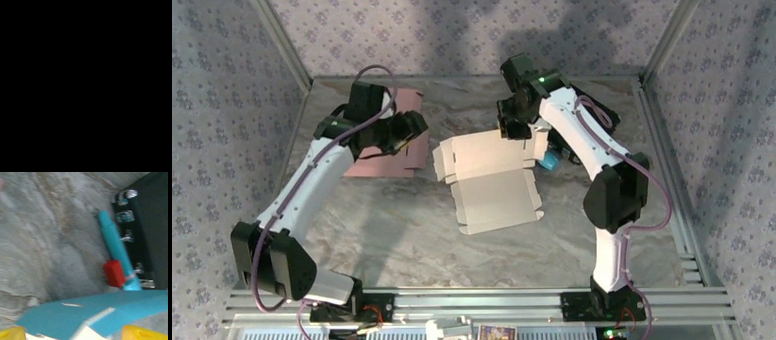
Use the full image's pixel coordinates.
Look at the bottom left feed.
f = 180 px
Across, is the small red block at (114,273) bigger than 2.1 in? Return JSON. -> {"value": false}
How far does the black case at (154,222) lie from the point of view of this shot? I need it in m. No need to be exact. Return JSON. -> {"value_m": 0.44}
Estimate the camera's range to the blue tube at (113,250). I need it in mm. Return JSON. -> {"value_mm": 419}
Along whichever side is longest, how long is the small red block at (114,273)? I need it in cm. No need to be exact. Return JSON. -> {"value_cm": 7}
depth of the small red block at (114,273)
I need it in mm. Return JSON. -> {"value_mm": 410}
